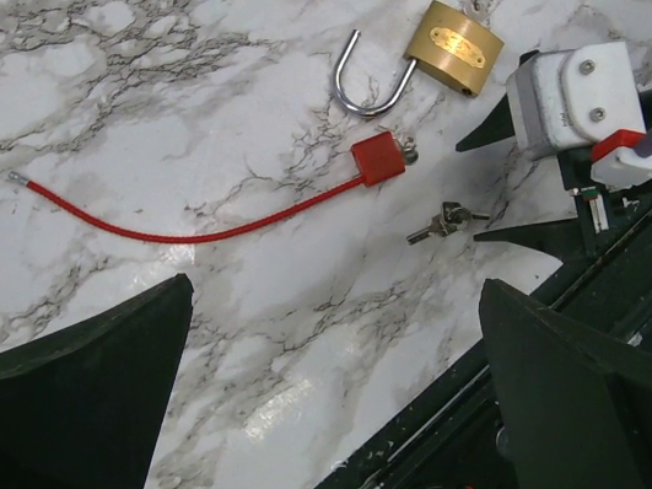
the spot at [120, 259] z-depth (m):
0.347
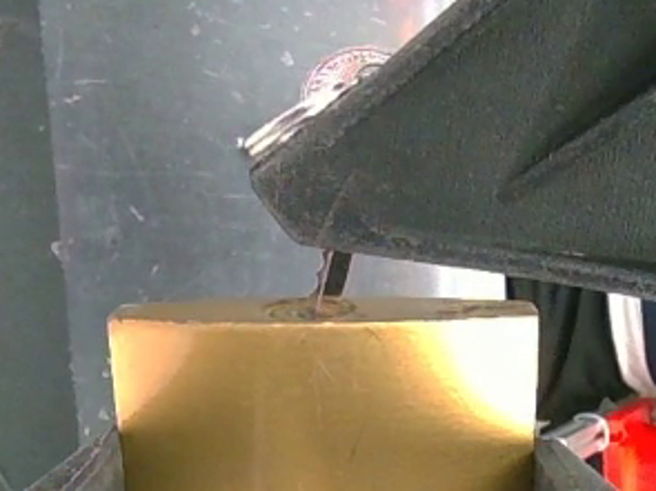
the spot at [381, 309] z-depth (m):
0.138
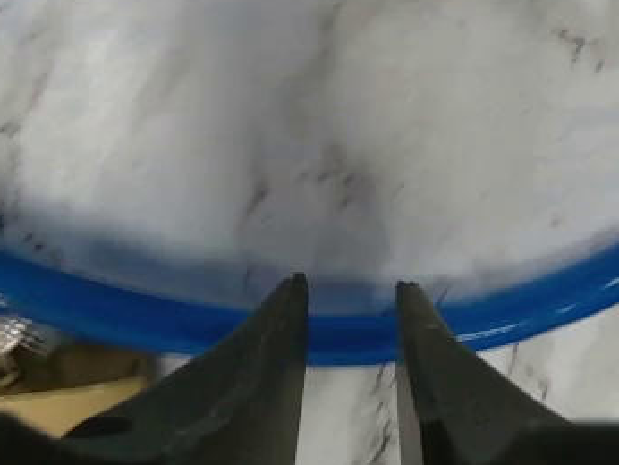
the spot at [110, 369] z-depth (m):
0.158
